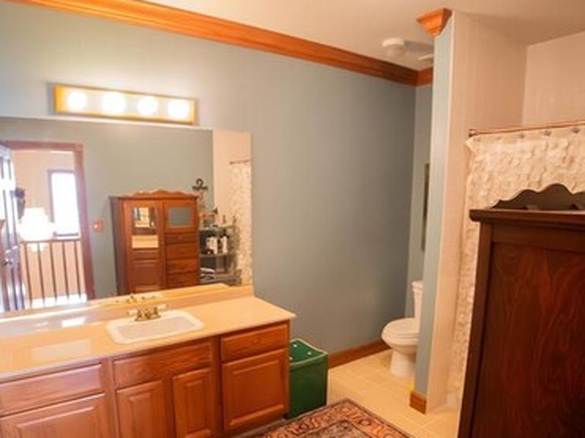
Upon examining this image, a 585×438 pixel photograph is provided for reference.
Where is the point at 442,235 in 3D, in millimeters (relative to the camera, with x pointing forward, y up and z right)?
(2651, -124, 981)

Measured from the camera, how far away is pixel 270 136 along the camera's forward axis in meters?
2.93

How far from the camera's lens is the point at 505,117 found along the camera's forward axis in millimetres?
2946

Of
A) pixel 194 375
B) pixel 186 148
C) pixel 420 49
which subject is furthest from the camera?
pixel 420 49

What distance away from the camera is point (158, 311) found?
2.40 meters

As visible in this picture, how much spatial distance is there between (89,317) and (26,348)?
400 millimetres

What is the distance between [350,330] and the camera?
3494 mm

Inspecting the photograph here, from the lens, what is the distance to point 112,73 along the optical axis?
232 centimetres

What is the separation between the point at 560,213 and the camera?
918 mm

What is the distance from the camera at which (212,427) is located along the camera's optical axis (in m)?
2.15

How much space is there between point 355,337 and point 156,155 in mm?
2303

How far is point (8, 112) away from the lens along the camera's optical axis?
2.07m

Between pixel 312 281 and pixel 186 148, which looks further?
pixel 312 281

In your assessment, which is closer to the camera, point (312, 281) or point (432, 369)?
point (432, 369)

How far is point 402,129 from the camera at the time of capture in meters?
3.68

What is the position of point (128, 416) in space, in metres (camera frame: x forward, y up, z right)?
(1.90, -1.02, -0.84)

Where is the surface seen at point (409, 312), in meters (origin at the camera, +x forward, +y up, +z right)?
(3.84, -0.94, 1.14)

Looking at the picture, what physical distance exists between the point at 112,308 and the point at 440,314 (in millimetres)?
2149

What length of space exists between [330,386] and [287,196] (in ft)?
5.06

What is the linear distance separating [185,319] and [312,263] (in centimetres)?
121

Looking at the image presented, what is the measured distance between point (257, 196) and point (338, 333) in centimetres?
143

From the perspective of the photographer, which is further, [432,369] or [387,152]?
[387,152]

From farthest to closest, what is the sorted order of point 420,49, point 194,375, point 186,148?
point 420,49
point 186,148
point 194,375
